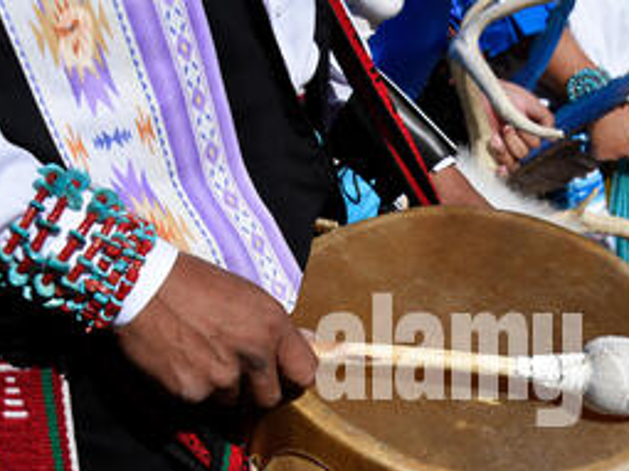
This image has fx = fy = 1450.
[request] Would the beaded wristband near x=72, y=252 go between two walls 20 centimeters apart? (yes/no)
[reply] Yes
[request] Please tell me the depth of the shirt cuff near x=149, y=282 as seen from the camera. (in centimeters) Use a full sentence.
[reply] From the viewpoint of this photo, the shirt cuff near x=149, y=282 is 112.0 centimeters away.
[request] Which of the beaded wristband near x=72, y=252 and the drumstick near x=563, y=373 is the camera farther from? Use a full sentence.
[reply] Of the two, the beaded wristband near x=72, y=252 and the drumstick near x=563, y=373, the farther is the drumstick.
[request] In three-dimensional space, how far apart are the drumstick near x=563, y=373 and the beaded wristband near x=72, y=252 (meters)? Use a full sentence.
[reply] A straight line from the drumstick near x=563, y=373 to the beaded wristband near x=72, y=252 would be 0.439 meters long.
